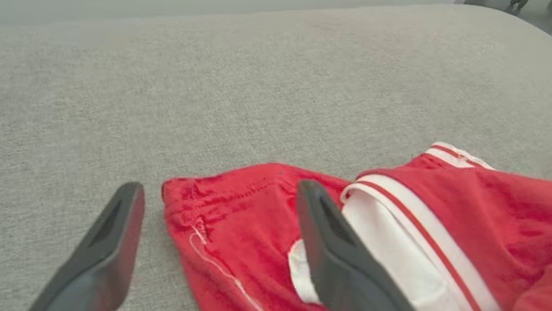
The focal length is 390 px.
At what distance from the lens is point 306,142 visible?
28.0cm

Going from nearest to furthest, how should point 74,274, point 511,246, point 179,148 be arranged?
point 74,274 → point 511,246 → point 179,148

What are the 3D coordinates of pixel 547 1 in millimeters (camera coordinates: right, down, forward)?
(1276, -731, 2062)

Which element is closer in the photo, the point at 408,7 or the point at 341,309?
the point at 341,309

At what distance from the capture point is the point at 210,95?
29.4 cm

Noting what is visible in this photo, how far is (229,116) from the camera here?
28.1 cm

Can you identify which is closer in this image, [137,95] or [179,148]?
[179,148]

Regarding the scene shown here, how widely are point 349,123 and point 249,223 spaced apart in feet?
0.456

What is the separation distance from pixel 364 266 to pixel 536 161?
12.52 inches

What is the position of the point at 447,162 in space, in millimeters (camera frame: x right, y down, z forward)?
(105, 5, 263)

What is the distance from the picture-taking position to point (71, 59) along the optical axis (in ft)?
0.961

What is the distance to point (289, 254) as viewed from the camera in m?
0.187

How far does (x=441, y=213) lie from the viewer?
8.23 inches

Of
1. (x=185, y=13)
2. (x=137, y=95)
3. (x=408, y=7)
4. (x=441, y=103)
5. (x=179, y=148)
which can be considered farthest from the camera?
(x=185, y=13)

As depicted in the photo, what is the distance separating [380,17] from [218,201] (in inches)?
15.01

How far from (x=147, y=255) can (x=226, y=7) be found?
1.805 feet

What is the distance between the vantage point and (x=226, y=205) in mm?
208

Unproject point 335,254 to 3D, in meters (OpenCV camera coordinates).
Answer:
(0.012, 0.020, 0.081)

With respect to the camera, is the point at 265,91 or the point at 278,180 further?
the point at 265,91

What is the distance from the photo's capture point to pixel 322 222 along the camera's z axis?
0.090m

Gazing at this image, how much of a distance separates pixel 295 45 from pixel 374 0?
467mm

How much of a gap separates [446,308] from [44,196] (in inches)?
8.11

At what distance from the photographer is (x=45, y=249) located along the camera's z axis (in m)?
0.178
